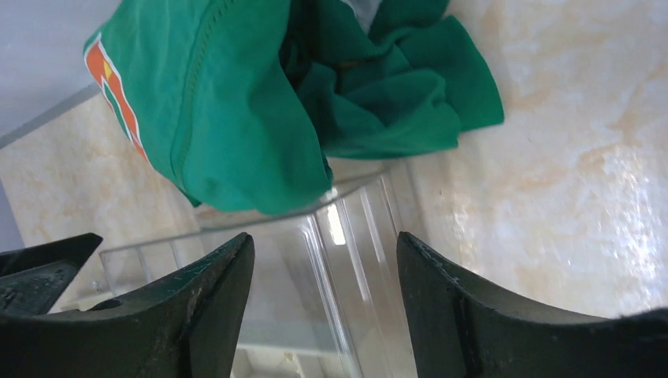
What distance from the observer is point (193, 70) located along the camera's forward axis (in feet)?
0.489

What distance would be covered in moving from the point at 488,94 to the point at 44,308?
0.321 metres

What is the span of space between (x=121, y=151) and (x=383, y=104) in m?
0.360

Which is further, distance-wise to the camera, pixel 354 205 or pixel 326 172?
pixel 354 205

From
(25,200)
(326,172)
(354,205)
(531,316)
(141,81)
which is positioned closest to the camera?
(531,316)

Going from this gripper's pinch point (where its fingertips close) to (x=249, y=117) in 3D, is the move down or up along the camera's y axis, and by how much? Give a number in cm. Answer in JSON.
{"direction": "up", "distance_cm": 5.0}

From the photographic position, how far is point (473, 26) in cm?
21.1

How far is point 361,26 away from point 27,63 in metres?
0.354

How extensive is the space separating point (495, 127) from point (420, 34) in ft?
0.249

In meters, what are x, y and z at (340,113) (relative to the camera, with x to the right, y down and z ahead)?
(0.004, -0.045, 0.198)

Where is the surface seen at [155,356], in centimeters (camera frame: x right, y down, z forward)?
(-3.4, 3.2, 6.5)

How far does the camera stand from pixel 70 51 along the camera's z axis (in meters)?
0.338

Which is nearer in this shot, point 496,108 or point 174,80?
point 174,80

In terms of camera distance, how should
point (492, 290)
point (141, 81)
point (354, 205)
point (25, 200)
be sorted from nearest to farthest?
point (492, 290), point (141, 81), point (354, 205), point (25, 200)

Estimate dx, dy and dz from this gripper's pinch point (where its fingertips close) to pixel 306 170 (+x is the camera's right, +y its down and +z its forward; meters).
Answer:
(-0.008, -0.030, 0.003)

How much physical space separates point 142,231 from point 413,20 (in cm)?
40.1

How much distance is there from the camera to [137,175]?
1.350ft

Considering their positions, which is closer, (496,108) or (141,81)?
(141,81)

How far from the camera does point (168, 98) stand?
6.78 inches

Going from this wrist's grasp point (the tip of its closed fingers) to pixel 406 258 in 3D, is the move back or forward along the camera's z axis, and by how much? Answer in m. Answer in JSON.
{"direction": "back", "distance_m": 0.019}

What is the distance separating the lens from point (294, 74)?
0.728 feet

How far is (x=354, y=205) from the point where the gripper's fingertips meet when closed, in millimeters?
121

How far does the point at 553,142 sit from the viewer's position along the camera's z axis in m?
0.205

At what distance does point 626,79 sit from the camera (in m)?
0.183

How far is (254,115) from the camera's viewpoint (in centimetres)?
13.9

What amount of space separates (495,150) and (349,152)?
0.313ft

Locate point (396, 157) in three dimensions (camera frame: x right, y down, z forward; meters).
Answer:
(0.046, -0.025, 0.251)
